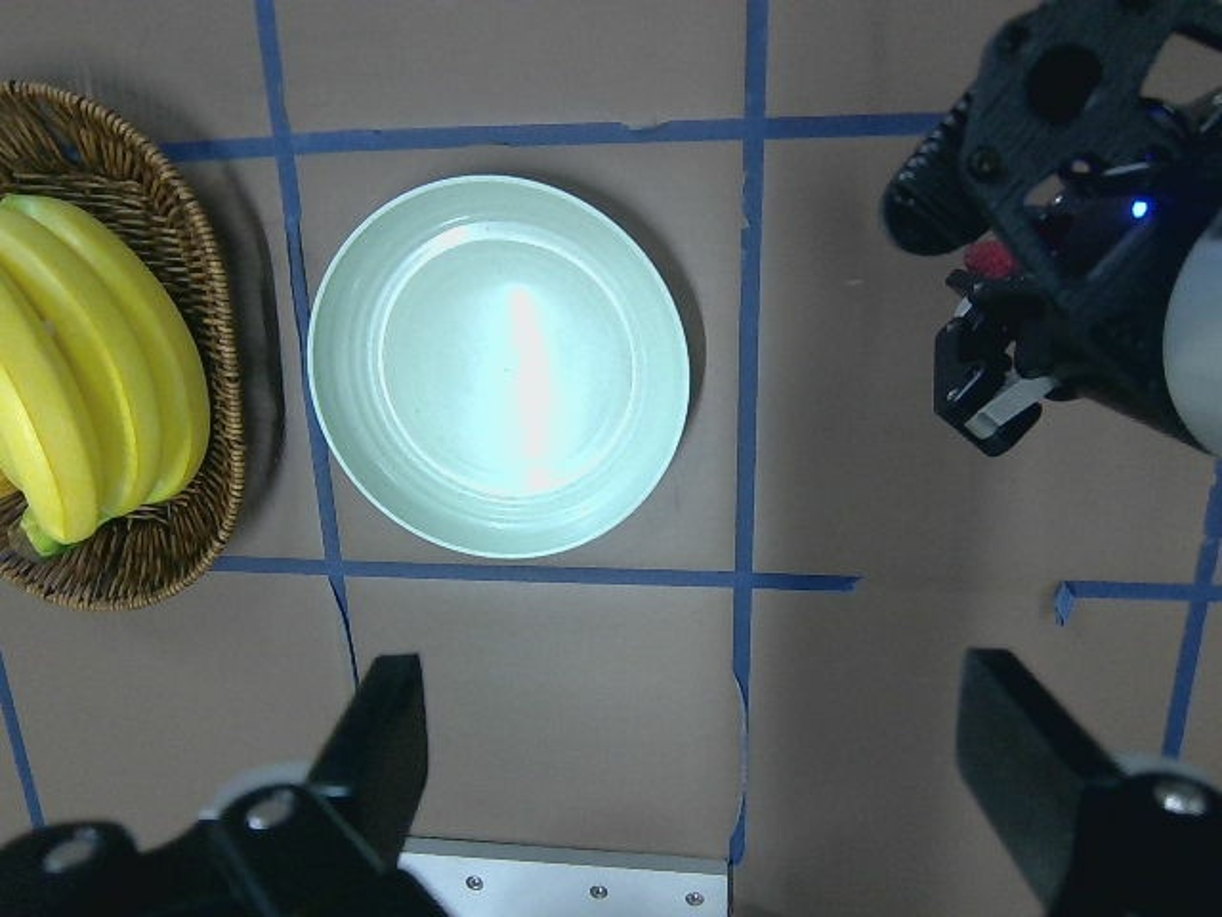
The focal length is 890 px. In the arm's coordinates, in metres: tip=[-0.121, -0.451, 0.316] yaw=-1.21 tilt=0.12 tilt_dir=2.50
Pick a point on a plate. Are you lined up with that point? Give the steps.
Plate: at (499, 348)
Spot straight below the gripper: (724, 364)
Offset right in the image ≈ -0.117 m
Offset up in the image ≈ 0.010 m
Image right, in the arm's axes = (cos(yaw), sin(yaw)) = (cos(-1.21), sin(-1.21)) = (0.353, -0.936)
Image up, in the arm's axes = (-sin(yaw), cos(yaw)) = (0.936, 0.353)
Move = offset right * image right + offset up * image up = -0.117 * (0.353, -0.936) + 0.010 * (0.936, 0.353) = (-0.032, 0.113) m
Goal = tip + move = (-0.121, -0.451) + (-0.032, 0.113) = (-0.153, -0.338) m
Length of the move = sqrt((-0.032)^2 + 0.113^2) = 0.117 m
Lined up (within 0.02 m)? 0.117 >= 0.02, so no
